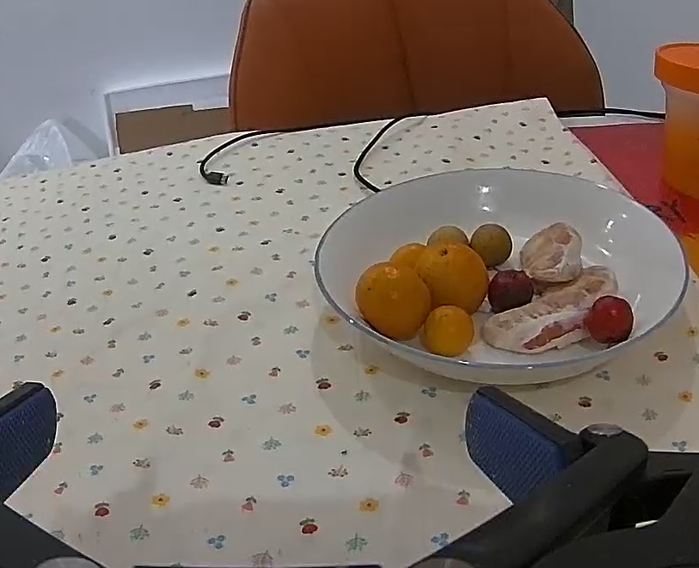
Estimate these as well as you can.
Q1. Range to the point at (x=79, y=327)?
A1. Close to 36.9 centimetres.

Q2. Please estimate how far the point at (x=222, y=264) lies from the point at (x=447, y=137).
A2. It comes to 25.1 centimetres.

Q3. Is the point at (x=112, y=107) or the point at (x=447, y=137) the nearer one?
A3. Closer: the point at (x=447, y=137)

Q4. The point at (x=271, y=296) farther than the point at (x=526, y=442) by?
A4. My estimate is 26.6 centimetres.

Q5. How far off is the point at (x=222, y=264) from whoever took this picture?
A5. Roughly 41.5 centimetres.

Q6. Depth to the point at (x=110, y=327), please.
A6. That's 36.5 centimetres.

Q7. Measure the point at (x=110, y=327) to the point at (x=112, y=107), straight line.
A7. About 152.5 centimetres.

